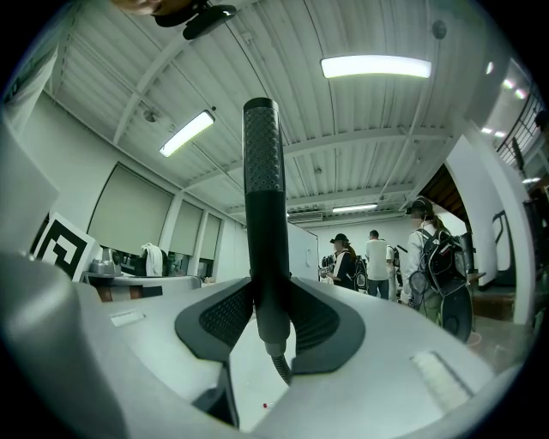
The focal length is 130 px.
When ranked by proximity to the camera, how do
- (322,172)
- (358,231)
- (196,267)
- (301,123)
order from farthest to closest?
(358,231), (196,267), (322,172), (301,123)

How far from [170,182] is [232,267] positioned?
10.569 ft

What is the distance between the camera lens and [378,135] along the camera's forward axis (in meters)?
1.300

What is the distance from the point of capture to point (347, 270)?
1.506 m

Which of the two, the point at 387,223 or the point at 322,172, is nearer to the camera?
the point at 322,172

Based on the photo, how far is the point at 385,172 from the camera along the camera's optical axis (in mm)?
2146

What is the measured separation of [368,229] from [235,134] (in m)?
4.338

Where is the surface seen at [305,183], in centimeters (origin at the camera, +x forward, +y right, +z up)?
(276.5, 70.3, 73.7)

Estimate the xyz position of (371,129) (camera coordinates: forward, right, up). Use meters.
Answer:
(1.382, 1.407, 1.258)

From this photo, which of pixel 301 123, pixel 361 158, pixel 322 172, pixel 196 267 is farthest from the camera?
pixel 196 267

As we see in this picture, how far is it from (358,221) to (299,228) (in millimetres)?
2834

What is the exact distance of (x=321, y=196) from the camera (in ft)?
10.206

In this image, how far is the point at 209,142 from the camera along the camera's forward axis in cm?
180.7

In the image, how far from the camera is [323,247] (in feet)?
12.877

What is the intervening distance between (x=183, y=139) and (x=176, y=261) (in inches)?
114.61

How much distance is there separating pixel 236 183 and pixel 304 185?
1.507m

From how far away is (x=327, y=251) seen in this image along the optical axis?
3.843 m

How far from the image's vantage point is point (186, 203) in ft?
10.253

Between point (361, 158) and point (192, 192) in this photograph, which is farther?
point (192, 192)

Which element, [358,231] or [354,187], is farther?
[358,231]

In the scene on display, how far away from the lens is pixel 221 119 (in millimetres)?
1451

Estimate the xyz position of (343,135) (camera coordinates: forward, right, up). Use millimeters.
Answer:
(1522, 983, 1151)

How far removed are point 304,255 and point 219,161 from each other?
2.200 m
